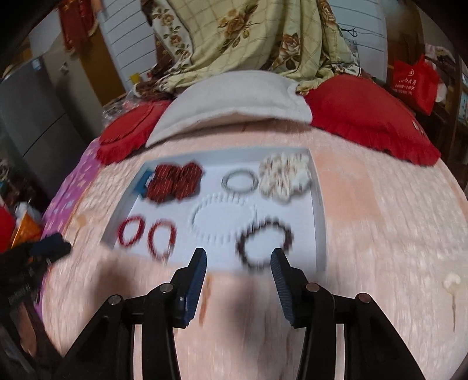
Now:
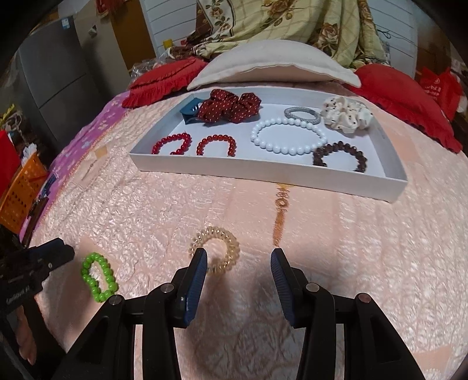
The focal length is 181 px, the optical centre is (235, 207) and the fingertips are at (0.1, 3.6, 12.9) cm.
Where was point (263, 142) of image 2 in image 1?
[197, 229]
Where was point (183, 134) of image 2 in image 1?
[139, 216]
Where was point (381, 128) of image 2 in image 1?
[319, 190]
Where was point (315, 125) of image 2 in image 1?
[248, 197]
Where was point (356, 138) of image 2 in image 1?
[292, 204]
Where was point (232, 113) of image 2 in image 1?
[174, 193]
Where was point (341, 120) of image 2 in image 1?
[274, 189]
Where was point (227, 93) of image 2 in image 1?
[169, 168]
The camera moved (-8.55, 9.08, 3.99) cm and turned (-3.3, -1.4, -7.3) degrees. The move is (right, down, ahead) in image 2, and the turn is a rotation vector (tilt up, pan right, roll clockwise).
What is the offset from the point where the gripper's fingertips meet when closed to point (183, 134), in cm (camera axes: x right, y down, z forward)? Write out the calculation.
Match in image 1: (139, 216)
Lens distortion: too large to triangulate
Depth ≈ 24.8 cm
Right of the camera ≈ -7.9 cm
Down from the camera ≈ -11.0 cm
Offset = (right, down, depth) − fingertips = (-7.9, -11.0, 24.8) − (0.1, 3.6, 12.9) = (-8.0, -14.6, 11.9) cm
Between the fingers? no
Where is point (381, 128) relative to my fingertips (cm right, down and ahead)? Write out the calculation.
Match in image 1: (319, 190)
Lens distortion: too large to triangulate
Depth ≈ 17.0 cm
Right of the camera ≈ 20.2 cm
Down from the camera ≈ -11.0 cm
Offset = (right, down, depth) − fingertips = (20.2, -11.0, 17.0) − (0.1, 3.6, 12.9) = (20.1, -14.6, 4.1) cm
Between the fingers? no
